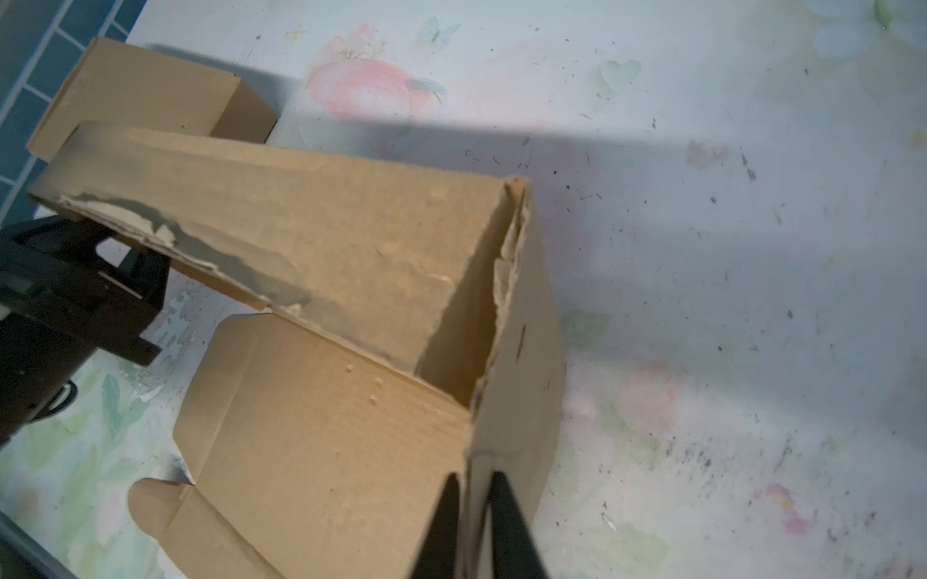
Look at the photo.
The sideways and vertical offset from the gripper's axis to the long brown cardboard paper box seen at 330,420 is 11.5cm left and 11.7cm down.
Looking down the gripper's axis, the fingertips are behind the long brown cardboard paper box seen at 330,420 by 14.0cm.
